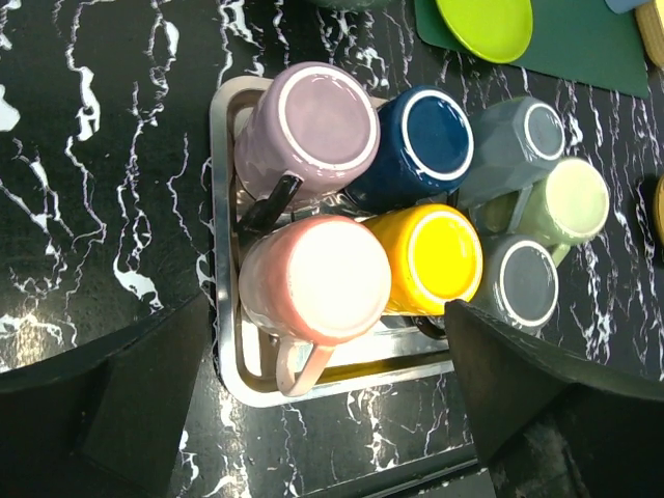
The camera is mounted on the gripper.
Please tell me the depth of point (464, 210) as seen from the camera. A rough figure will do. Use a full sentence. Looking through the camera, point (464, 210) is about 40 centimeters away.
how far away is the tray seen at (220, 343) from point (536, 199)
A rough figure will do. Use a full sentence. The actual distance between point (536, 199) and the tray seen at (220, 343) is close to 29 centimeters.
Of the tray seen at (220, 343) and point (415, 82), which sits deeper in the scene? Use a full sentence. Between the tray seen at (220, 343) and point (415, 82), the one lying at greater depth is point (415, 82).
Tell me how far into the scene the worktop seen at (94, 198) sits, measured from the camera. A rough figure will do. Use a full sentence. The distance from the camera to the worktop seen at (94, 198) is 27 centimeters.
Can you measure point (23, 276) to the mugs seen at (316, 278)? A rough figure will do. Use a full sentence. Going straight from point (23, 276) to the mugs seen at (316, 278) covers 19 centimeters.
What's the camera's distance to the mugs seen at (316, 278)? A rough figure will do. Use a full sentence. Along the camera's viewing axis, the mugs seen at (316, 278) is 24 centimeters out.
